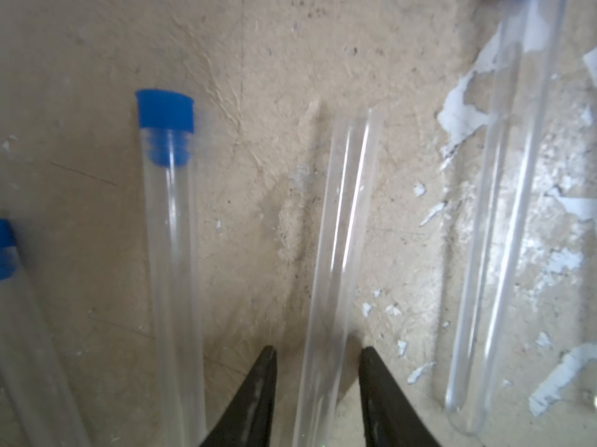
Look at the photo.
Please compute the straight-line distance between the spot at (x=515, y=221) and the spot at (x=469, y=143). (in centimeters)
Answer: 3.2 cm
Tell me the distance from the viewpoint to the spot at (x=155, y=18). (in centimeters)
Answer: 8.9 cm
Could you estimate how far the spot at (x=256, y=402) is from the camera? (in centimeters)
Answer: 7.2 cm
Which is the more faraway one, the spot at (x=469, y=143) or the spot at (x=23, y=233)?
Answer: the spot at (x=23, y=233)
